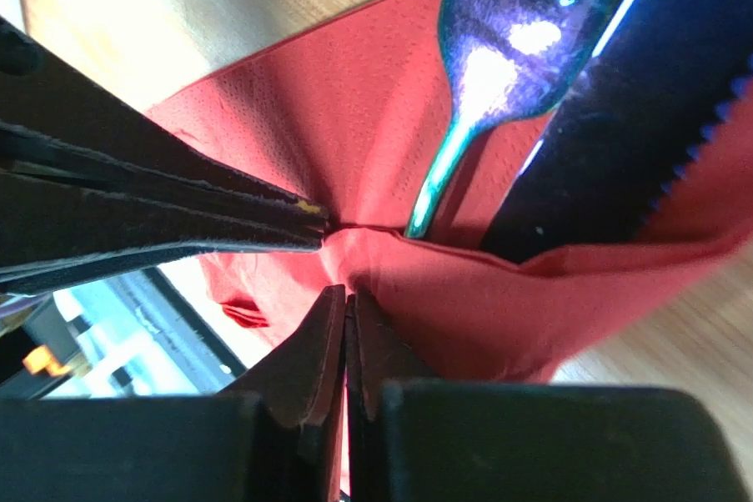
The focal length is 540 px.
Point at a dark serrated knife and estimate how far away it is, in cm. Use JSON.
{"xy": [705, 12], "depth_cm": 5.8}
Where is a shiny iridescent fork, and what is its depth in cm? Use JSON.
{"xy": [520, 32], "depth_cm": 7.4}
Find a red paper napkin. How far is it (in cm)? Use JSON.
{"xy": [320, 115], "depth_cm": 11.9}
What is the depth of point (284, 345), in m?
0.102
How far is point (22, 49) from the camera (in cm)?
8.3
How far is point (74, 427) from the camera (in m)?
0.033
